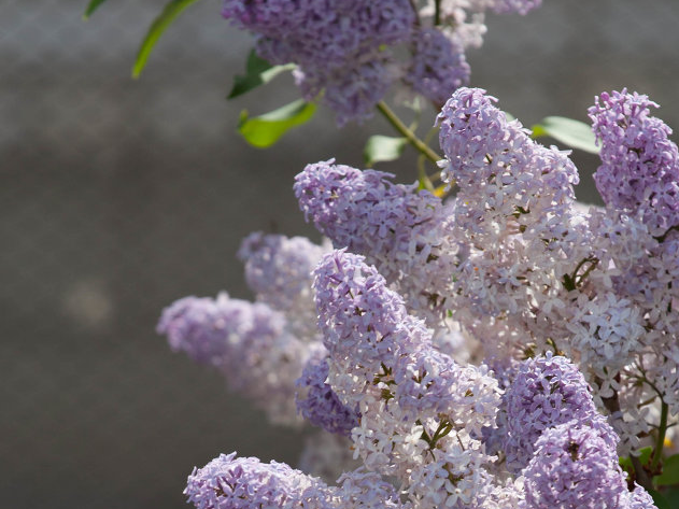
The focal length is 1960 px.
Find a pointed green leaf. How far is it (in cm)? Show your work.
Location: (274, 123)
Opposite edges: (241, 133), (314, 107)
Size in the image = √((314 − 241)² + (133 − 107)²) = 77 px
Physical size ≈ 3.8 cm
Distance from the camera = focal length × physical size ÷ size in the image = 1960 × 3.8 ÷ 77 = 96.7 cm
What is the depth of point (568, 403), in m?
0.652
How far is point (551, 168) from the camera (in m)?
0.695
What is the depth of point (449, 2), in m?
0.889
